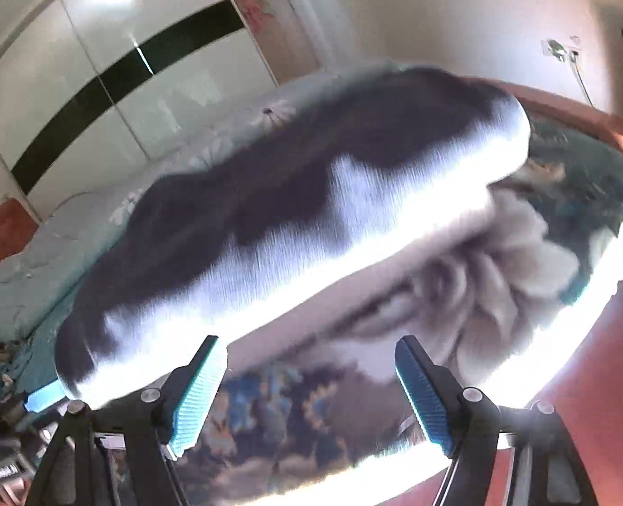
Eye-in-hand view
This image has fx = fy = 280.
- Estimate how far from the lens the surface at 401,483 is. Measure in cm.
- Close to 13.6 centimetres.
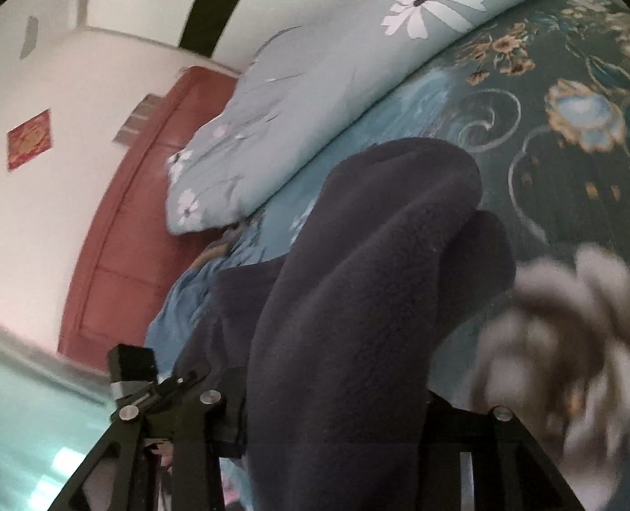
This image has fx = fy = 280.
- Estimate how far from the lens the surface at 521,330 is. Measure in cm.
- Close to 11.3 centimetres.
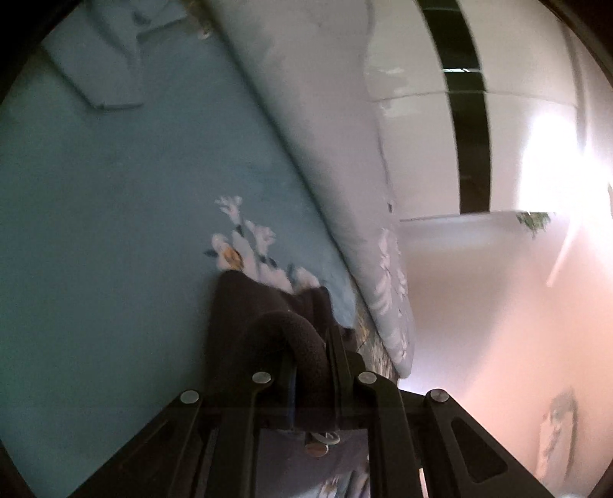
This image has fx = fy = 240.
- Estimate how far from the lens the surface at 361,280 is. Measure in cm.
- Close to 48.8 centimetres.
